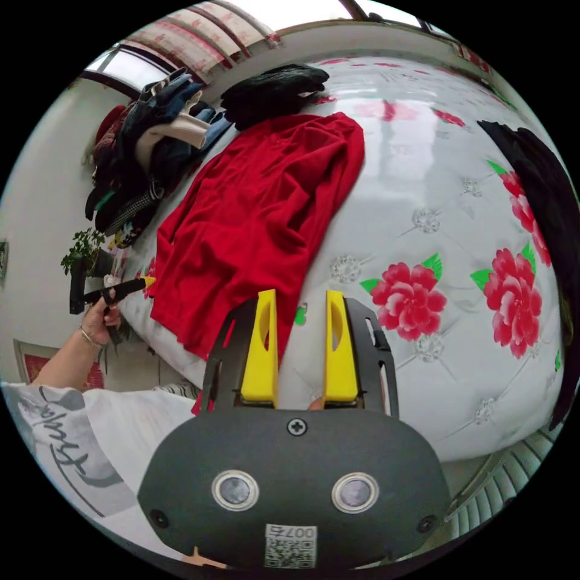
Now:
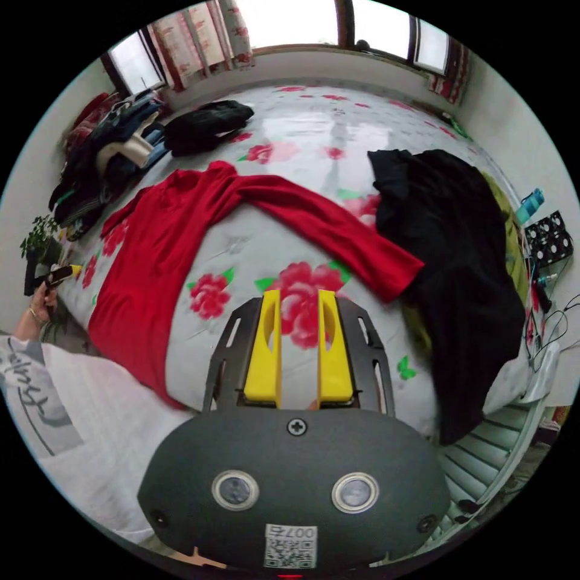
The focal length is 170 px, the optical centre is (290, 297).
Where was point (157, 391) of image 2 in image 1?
hidden
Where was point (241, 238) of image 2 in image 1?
[430, 210]
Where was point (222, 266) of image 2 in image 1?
[420, 250]
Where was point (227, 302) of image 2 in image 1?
[443, 308]
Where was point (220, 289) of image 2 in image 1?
[427, 287]
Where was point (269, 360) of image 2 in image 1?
moved
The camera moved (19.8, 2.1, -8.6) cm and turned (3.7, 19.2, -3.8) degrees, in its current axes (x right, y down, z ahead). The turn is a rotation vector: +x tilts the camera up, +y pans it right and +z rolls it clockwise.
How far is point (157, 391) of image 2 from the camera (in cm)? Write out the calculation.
Match in image 1: hidden, so can't triangulate
Depth by eye ≈ 22.4 cm
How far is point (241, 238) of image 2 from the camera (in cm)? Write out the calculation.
Match in image 1: (430, 210)
Lens distortion: too large to triangulate
Depth by eye ≈ 28.1 cm
